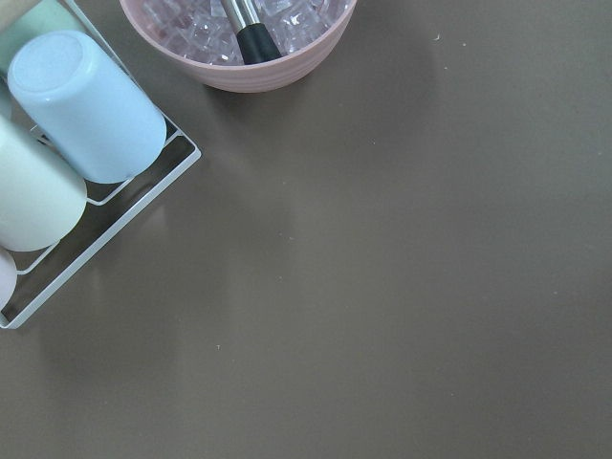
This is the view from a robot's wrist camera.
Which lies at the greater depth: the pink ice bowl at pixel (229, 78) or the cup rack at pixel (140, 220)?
The cup rack
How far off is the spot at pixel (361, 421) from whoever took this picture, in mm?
355 mm
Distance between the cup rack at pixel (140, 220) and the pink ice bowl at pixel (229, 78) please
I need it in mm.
152 mm
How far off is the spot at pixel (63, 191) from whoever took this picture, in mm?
299 mm
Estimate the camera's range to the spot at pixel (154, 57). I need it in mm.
437 mm
